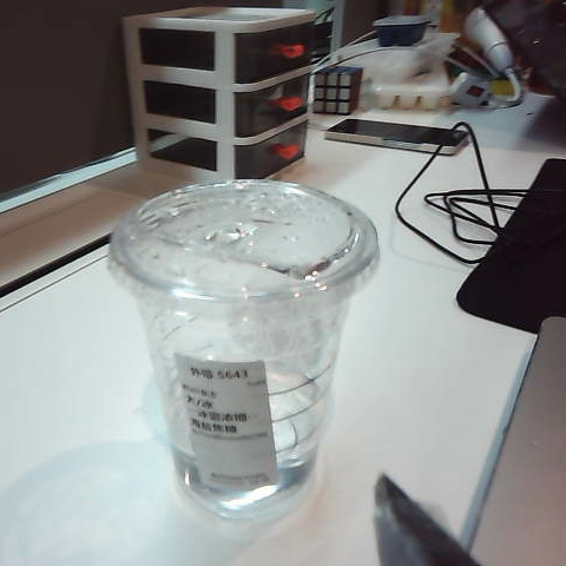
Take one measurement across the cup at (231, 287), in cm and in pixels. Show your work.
True size ≈ 13.0 cm
Endpoints: (176, 470), (265, 180)
Apparent size = √((265 − 176)² + (470 − 180)²) = 303 px
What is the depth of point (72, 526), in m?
0.229
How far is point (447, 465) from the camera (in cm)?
25.0
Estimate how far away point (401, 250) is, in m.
0.435
